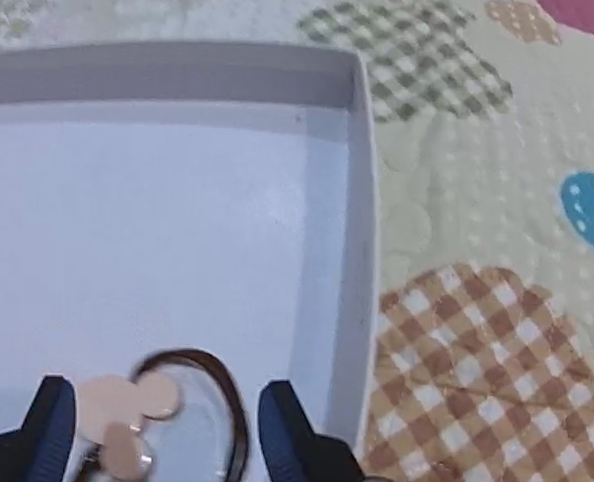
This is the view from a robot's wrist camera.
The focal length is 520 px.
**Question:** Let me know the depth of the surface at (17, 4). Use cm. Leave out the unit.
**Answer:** 29

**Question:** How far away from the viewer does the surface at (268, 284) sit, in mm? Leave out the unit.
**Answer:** 180

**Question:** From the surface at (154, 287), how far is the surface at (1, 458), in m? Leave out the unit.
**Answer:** 0.10

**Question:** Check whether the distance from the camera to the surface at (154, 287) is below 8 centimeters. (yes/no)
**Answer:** No.

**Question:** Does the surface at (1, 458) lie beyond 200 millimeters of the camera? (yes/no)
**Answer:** No.

